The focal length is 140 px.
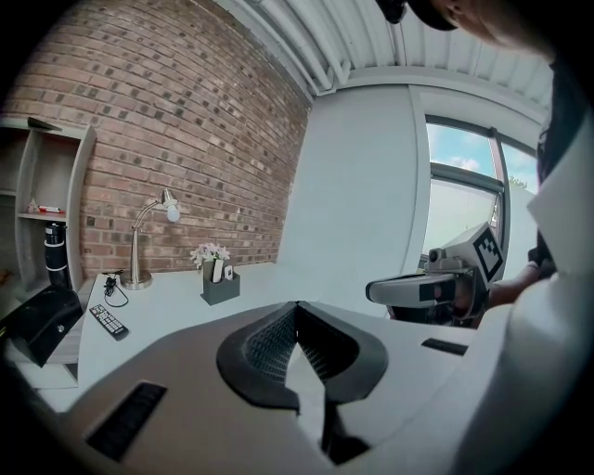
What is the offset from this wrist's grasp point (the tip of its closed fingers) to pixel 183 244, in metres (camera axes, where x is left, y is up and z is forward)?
(0.611, 0.004, 0.533)

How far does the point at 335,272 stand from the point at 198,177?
1116 mm

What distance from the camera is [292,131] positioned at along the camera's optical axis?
1.143 m

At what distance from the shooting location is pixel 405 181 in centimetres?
81.7

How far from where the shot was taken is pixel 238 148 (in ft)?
2.546

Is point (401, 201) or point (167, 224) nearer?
point (167, 224)

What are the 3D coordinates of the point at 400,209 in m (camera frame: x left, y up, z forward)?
(-0.735, 0.182, 0.834)

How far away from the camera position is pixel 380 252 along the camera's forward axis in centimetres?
89.5

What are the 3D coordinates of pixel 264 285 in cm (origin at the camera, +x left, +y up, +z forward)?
(17.9, -30.2, 81.0)

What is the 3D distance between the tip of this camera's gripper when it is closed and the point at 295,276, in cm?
102.4

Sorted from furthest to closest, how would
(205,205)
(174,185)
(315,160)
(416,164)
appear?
(315,160) → (416,164) → (205,205) → (174,185)

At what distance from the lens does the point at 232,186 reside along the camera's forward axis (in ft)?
2.703

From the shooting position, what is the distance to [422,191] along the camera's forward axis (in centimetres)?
74.5

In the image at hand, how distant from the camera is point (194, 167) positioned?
602 mm

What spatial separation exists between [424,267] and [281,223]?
131.1 cm

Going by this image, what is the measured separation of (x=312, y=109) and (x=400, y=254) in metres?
1.721

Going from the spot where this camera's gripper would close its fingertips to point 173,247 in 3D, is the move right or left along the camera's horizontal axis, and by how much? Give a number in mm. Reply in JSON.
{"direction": "left", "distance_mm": 644}

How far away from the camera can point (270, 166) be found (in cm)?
104.0

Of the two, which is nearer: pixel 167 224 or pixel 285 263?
pixel 167 224

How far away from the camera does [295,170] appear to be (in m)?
1.312

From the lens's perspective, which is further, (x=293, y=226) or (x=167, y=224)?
(x=293, y=226)

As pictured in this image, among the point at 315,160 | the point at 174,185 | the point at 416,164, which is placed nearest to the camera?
the point at 174,185

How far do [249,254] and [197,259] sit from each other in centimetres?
46.4

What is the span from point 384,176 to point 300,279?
1016 mm

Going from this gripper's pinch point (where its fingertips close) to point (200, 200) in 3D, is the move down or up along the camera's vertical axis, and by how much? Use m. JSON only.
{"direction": "up", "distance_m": 0.244}

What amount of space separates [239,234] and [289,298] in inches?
21.69

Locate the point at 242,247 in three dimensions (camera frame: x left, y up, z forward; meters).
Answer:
(0.384, -0.088, 0.998)
